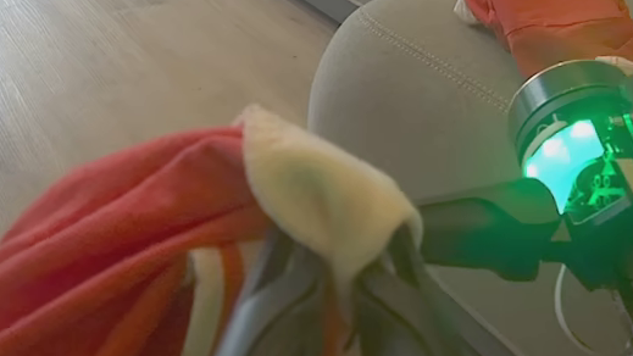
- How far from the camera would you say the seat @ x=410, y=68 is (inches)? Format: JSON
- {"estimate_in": 24.9}
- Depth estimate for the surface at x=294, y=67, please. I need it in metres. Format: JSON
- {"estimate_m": 1.245}
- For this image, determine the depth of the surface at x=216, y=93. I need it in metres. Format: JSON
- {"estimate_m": 1.133}
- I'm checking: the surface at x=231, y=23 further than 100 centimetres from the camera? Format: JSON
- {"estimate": true}
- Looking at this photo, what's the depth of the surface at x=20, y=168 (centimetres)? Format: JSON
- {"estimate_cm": 91.0}
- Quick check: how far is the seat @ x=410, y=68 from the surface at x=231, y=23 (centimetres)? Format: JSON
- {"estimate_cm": 82.1}
